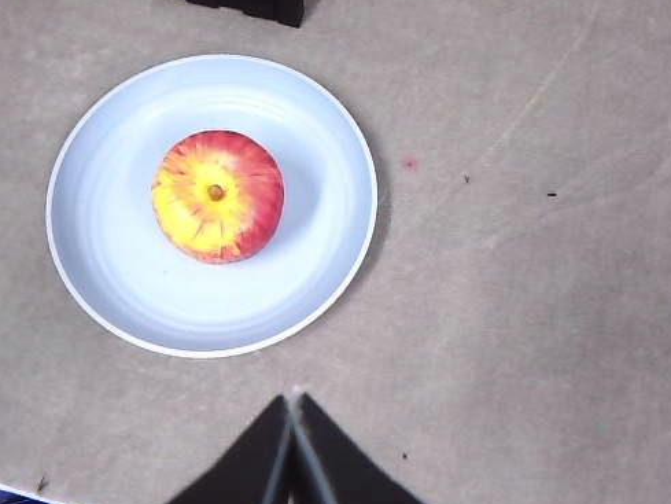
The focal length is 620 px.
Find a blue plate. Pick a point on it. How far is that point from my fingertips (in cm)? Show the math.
Where the fingertips would meet: pixel (294, 410), depth ≈ 13.4 cm
Blue plate: pixel (169, 302), depth ≈ 38.0 cm
Forward = object depth − fingertip depth = 38.0 − 13.4 = 24.6 cm
Right of the fingertips ≈ -7.7 cm
Down from the fingertips ≈ -1.8 cm
Distance = √(forward² + right² + down²) = √(24.6² + (-7.7)² + (-1.8)²) = 25.8 cm
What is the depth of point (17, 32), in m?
0.444
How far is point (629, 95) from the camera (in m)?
0.410
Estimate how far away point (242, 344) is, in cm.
36.6
